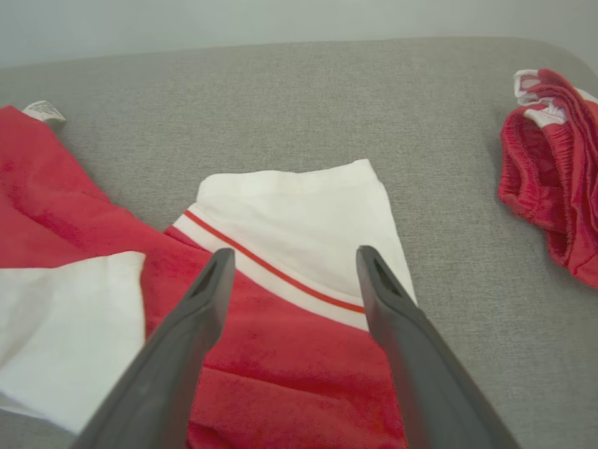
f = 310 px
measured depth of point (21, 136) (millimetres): 244
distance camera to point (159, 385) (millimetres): 61
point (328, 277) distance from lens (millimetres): 182
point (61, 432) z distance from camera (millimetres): 153
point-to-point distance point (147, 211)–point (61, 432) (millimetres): 141
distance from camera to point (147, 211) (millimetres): 224
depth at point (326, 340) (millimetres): 159
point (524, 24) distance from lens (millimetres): 489
